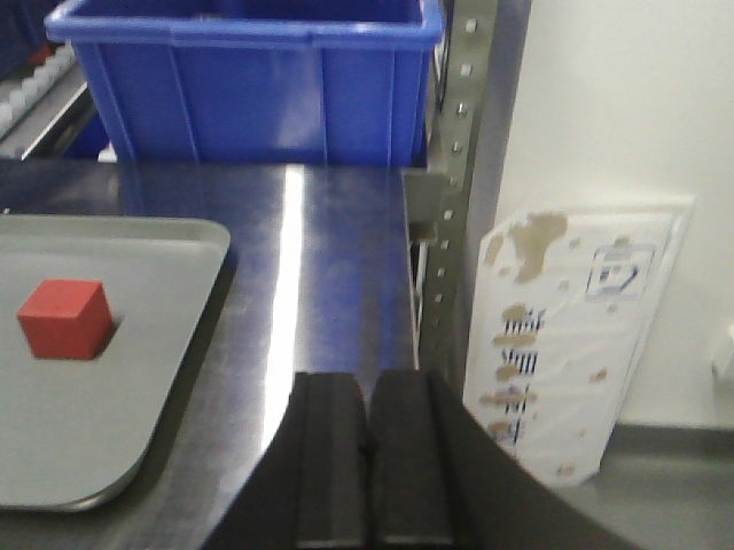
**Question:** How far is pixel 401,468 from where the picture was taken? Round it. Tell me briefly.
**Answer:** Estimated at 9 cm.

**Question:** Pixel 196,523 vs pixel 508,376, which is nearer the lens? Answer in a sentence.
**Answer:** It's pixel 196,523.

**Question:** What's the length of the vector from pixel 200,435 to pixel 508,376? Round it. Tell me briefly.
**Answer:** 71 cm

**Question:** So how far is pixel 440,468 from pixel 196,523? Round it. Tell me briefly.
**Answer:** Looks like 21 cm.

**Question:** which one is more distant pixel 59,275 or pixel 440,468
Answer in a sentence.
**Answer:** Pixel 59,275, it's more distant.

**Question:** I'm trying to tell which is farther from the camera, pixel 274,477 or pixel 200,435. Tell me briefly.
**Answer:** Probably pixel 200,435.

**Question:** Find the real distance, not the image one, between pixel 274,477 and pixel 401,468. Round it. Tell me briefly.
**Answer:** 2 cm or so.

